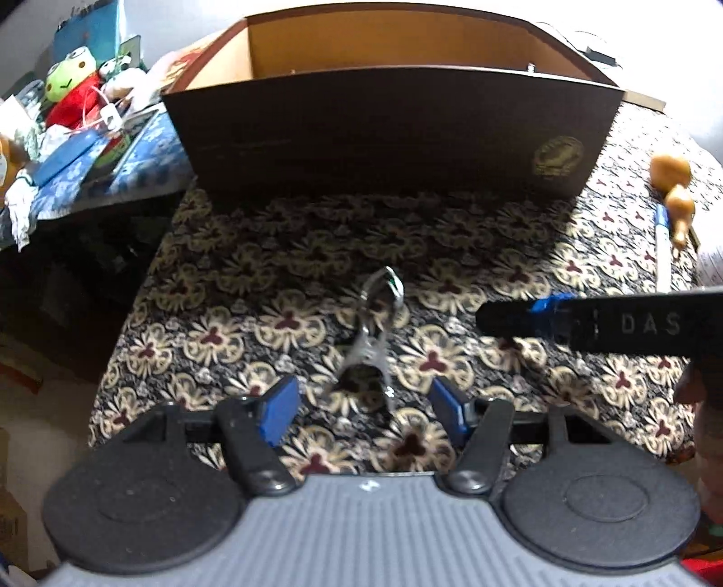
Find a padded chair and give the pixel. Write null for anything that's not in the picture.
null
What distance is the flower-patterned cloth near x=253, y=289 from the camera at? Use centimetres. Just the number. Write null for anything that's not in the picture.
20.5
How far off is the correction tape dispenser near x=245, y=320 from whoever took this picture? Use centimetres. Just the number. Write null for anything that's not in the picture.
null
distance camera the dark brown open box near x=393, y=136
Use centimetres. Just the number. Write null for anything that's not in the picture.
18.7
